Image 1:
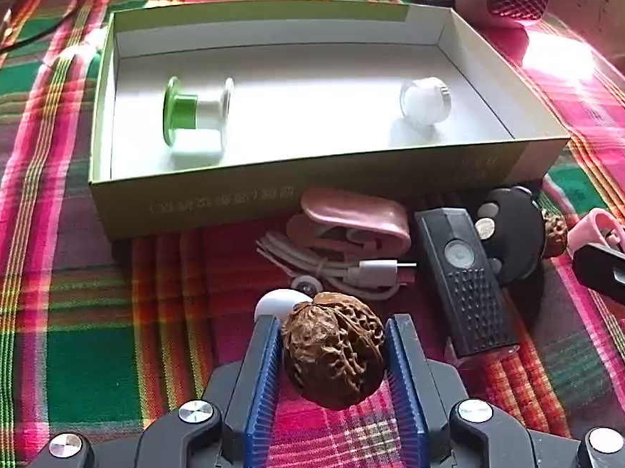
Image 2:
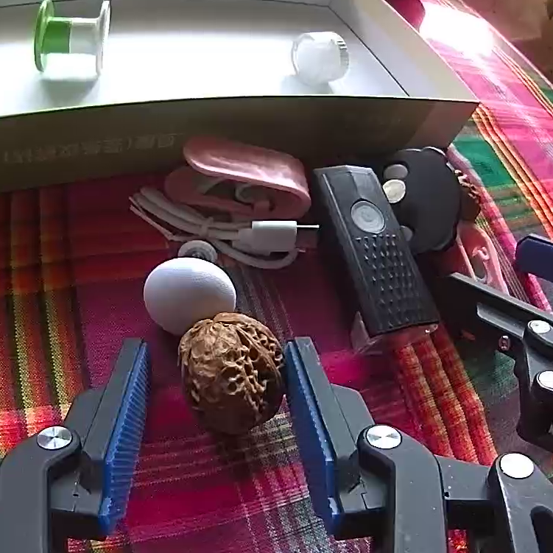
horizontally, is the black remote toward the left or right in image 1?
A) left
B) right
B) right
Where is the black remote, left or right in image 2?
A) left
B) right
B) right
